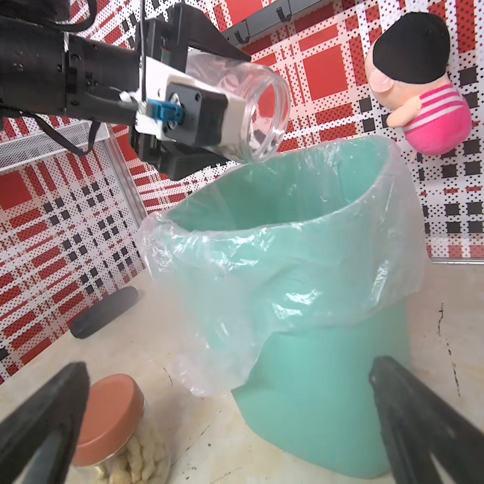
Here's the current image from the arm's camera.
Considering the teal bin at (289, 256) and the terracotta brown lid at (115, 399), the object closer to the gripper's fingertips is the teal bin.
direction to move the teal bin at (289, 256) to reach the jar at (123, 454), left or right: left
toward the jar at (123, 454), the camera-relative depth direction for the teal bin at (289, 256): farther
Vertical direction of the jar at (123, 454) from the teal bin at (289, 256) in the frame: down
